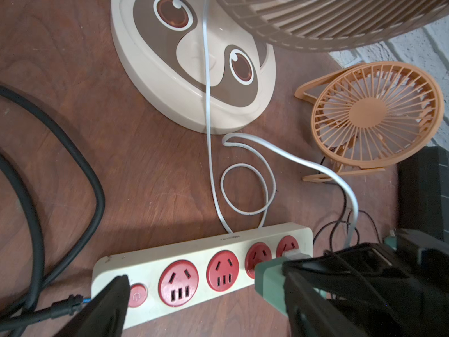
Tell me whether the power strip sits left of the fingers. Answer yes or no.
yes

If the hand keeps moving straight where it points, how far until the fingertips are level with the power strip?
0.036 m forward.

